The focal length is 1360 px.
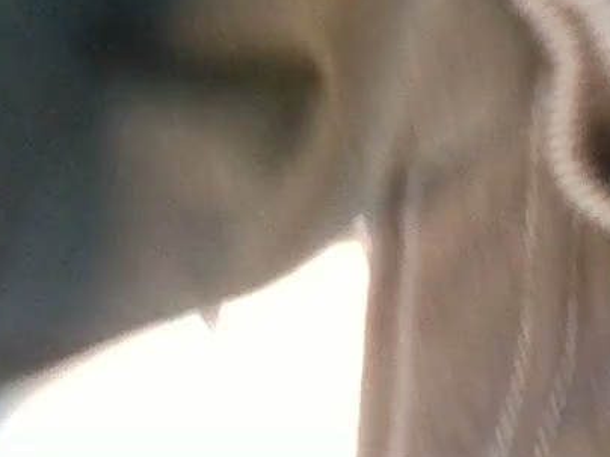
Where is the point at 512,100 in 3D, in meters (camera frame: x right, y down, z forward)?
(0.023, -0.014, 0.151)

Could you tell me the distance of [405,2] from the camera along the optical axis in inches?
5.46

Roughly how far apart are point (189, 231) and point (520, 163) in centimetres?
4.0

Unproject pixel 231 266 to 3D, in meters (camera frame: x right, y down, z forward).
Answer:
(-0.008, 0.004, 0.144)

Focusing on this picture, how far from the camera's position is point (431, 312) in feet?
0.527

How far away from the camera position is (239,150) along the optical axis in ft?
0.461

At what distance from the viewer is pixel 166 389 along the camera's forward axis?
0.531ft

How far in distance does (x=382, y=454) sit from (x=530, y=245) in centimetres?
3.1

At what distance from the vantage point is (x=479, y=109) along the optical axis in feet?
0.493

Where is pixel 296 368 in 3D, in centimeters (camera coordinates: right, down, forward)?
(-0.1, 1.7, 16.3)

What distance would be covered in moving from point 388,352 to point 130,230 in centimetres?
3.9

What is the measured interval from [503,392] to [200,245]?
4.5 centimetres

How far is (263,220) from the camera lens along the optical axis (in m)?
0.143

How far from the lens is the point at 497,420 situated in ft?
0.538

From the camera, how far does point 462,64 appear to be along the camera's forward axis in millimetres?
146

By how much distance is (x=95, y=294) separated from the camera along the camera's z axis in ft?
0.455

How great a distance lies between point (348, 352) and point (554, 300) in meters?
0.025
